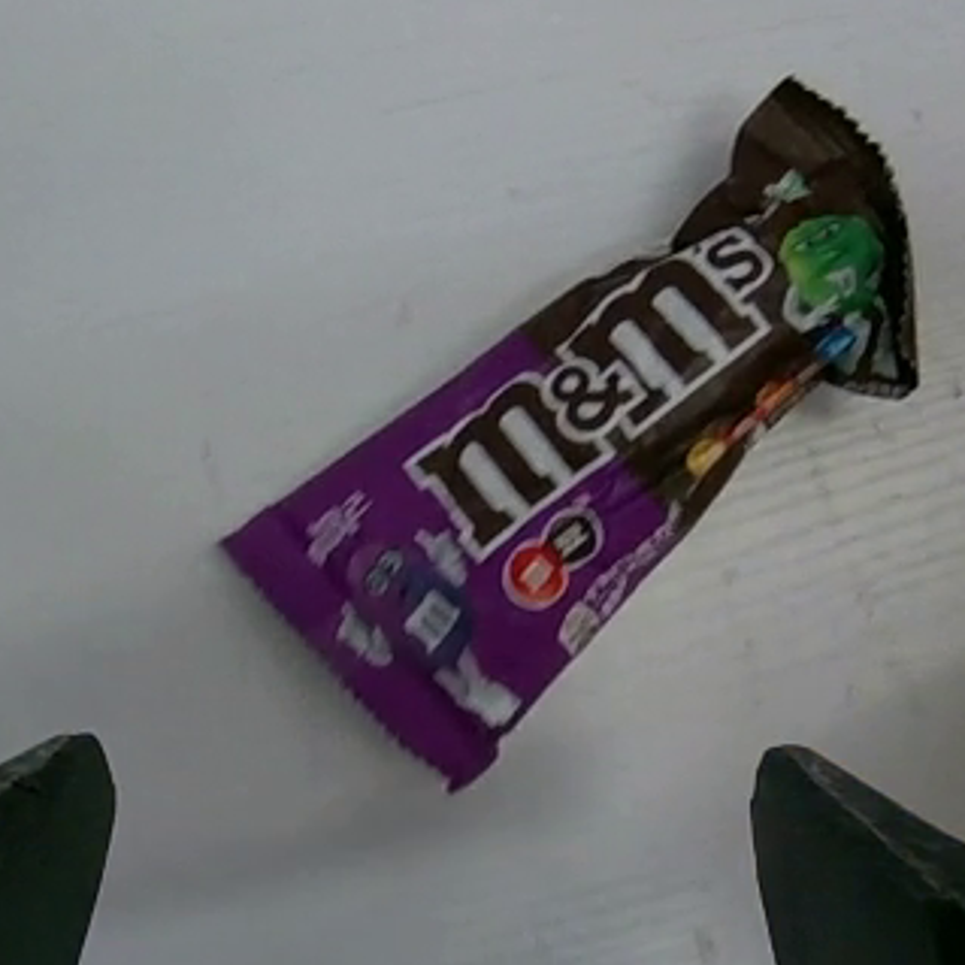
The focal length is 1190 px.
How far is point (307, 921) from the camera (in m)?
0.225
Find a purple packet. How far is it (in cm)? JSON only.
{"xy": [467, 549], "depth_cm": 20.8}
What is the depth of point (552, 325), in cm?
21.3
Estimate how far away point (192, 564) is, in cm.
22.2
